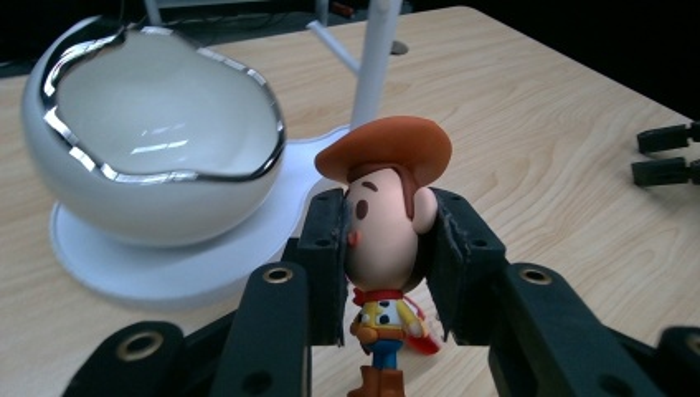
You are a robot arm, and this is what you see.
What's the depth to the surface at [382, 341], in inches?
Roughly 3.4 in from the viewpoint.
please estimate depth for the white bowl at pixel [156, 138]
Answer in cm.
24.8 cm, roughly.
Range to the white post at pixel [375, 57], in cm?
23.8 cm or so.
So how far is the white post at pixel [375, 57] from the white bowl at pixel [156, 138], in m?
I'd say 0.161 m.
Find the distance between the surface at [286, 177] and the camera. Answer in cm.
Around 28.6 cm.
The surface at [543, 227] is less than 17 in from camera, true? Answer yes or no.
Yes.
